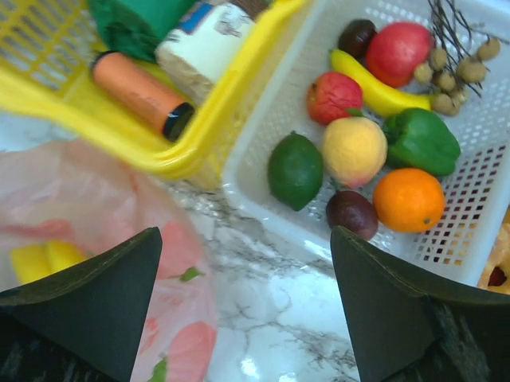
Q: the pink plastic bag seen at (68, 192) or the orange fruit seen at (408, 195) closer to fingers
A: pink plastic bag
